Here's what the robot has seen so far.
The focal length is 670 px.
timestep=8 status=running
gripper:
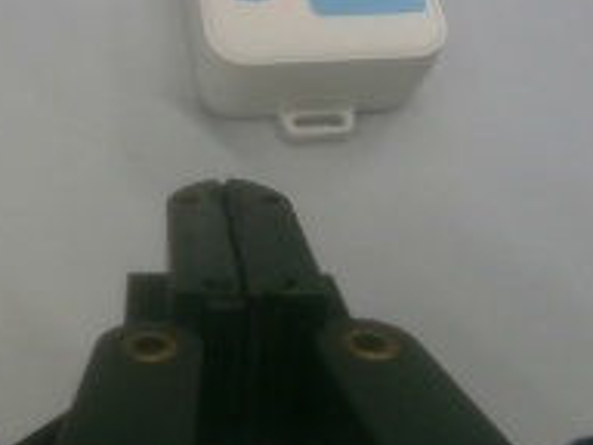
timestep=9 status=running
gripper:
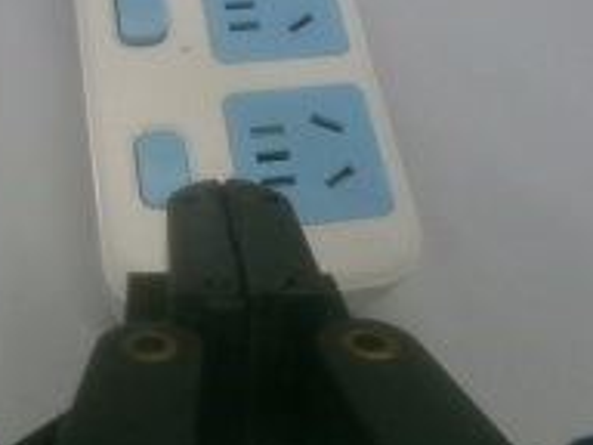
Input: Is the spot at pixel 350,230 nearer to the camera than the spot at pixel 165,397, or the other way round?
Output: the spot at pixel 165,397
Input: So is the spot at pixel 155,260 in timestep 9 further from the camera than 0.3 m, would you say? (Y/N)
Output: N
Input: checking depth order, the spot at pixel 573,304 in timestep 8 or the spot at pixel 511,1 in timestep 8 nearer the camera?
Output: the spot at pixel 573,304 in timestep 8
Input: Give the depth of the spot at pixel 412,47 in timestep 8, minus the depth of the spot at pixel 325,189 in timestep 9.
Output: 0.042 m
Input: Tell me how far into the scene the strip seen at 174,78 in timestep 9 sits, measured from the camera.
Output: about 0.157 m
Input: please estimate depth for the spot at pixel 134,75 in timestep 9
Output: about 0.155 m
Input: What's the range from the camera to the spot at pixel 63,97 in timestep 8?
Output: about 0.199 m
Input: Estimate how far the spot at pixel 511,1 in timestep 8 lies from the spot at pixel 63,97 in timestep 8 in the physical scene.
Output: about 0.163 m
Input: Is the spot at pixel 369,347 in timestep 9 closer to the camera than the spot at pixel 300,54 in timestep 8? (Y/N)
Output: Y
